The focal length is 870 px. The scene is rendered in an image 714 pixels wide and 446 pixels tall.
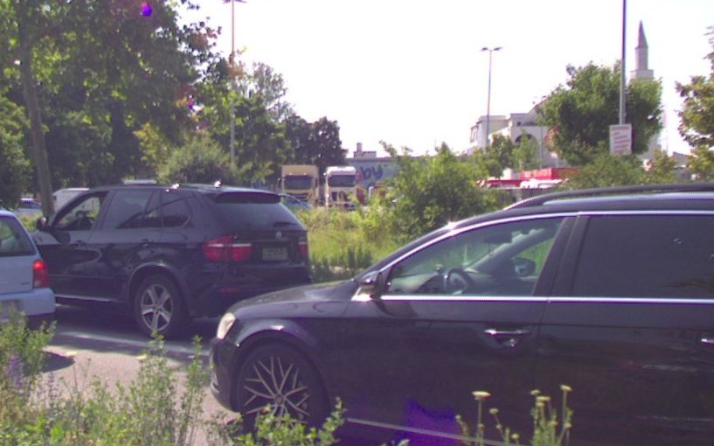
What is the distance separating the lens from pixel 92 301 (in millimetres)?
9951

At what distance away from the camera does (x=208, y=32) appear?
1781cm

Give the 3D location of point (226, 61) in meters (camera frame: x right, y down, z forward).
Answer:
(-2.80, -3.36, 18.36)

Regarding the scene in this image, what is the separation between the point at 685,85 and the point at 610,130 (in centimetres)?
1250

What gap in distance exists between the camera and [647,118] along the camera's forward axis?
40501 millimetres

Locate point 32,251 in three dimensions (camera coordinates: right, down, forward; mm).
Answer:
(-3192, 276, 8235)

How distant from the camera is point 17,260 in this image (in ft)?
26.1

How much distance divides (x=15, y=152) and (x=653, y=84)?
27965mm

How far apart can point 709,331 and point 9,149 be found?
33.4 meters

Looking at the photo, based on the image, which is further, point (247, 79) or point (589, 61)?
point (589, 61)

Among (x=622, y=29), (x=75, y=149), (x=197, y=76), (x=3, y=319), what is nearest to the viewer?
(x=3, y=319)

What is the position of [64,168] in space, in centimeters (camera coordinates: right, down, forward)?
(-2314, -415, 6635)

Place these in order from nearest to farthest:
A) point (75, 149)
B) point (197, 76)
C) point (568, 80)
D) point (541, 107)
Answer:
1. point (197, 76)
2. point (568, 80)
3. point (541, 107)
4. point (75, 149)

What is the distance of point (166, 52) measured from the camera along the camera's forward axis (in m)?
18.4

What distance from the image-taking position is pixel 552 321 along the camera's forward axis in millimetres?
4085

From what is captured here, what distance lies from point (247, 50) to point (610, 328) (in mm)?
15433

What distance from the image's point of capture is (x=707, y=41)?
25.3m

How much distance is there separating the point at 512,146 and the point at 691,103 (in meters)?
38.6

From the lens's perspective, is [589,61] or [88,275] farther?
[589,61]

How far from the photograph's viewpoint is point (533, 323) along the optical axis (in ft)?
13.7

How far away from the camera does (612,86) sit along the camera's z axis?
39.4m

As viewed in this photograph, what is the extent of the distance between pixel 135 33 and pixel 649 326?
16.4 meters

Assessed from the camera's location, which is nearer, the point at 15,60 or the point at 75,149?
the point at 15,60
